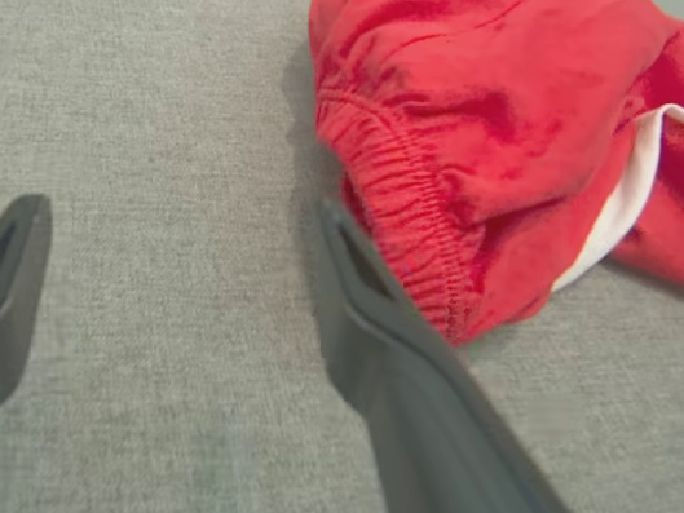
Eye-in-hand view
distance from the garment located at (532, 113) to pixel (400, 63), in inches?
1.3 in.
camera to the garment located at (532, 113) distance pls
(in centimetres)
17.0 cm.
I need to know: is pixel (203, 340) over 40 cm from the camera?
No.
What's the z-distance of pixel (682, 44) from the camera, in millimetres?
261 mm.
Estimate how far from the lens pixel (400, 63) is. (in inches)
6.6 in.
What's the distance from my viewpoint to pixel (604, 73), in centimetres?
17.9 cm.
